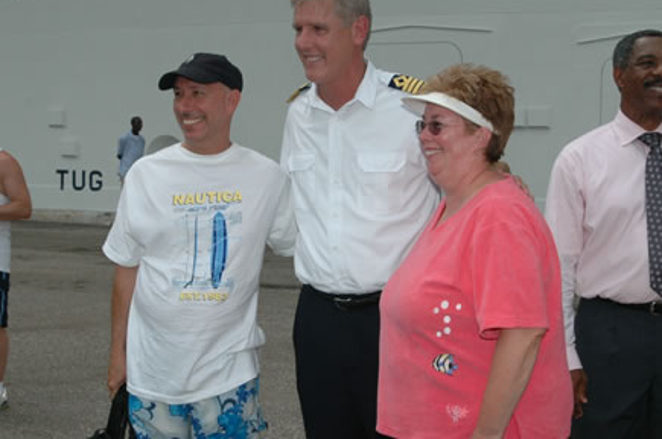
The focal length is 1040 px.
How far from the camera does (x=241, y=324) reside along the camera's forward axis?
3.66 metres

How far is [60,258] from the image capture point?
49.3 ft

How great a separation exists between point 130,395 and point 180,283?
17.8 inches

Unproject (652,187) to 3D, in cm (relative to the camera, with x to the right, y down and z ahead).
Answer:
(108, -11, 352)

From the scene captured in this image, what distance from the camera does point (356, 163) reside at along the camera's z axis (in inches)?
139

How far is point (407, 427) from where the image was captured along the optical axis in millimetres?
2798

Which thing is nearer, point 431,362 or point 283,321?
point 431,362

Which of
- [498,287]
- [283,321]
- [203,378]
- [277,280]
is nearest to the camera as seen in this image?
[498,287]

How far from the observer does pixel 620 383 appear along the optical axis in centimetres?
348

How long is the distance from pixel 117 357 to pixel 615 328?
175cm

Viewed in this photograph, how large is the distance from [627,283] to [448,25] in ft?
50.4

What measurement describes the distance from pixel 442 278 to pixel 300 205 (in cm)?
104

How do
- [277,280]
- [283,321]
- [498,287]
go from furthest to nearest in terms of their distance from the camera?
1. [277,280]
2. [283,321]
3. [498,287]

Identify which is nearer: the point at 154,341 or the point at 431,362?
the point at 431,362

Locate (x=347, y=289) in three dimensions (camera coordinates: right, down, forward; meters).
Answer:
(0.06, 0.23, 3.48)

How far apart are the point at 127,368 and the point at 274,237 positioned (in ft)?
2.33

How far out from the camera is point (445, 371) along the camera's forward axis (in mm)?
2740

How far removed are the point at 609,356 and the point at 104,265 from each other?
11543 mm

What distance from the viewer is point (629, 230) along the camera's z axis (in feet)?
11.5

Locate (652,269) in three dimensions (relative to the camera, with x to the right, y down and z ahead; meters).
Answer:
(1.07, 0.17, 3.47)

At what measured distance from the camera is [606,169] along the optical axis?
356 centimetres

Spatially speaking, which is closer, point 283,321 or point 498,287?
point 498,287

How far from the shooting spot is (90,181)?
21.8 meters
